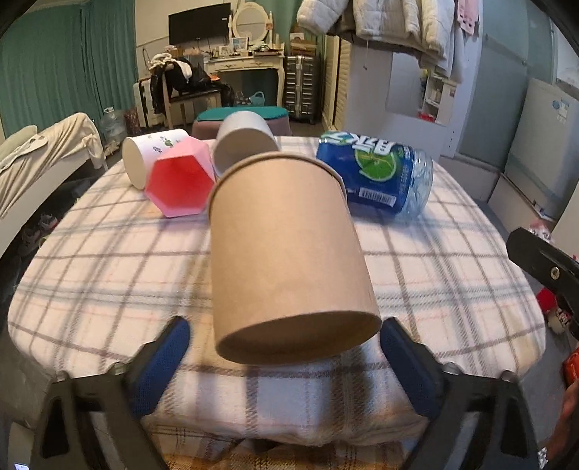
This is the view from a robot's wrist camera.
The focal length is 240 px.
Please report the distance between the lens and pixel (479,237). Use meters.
0.212
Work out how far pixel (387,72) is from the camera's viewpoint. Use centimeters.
88.7
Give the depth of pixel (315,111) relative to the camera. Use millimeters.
2136
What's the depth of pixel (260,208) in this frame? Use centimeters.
10.0
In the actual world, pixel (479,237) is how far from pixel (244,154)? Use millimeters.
281
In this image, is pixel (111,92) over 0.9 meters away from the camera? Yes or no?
Yes.
